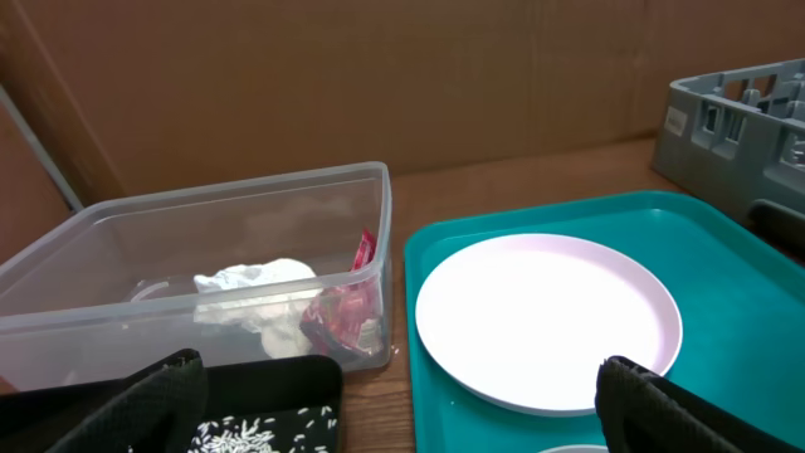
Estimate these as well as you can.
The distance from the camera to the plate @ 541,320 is 316 mm.
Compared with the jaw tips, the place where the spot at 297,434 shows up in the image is lower.
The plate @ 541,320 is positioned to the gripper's right.
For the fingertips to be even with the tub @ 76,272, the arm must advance 253 mm.
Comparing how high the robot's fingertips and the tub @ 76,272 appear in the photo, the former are lower.
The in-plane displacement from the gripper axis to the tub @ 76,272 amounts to 310 mm left and 134 mm down.
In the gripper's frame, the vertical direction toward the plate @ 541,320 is down.
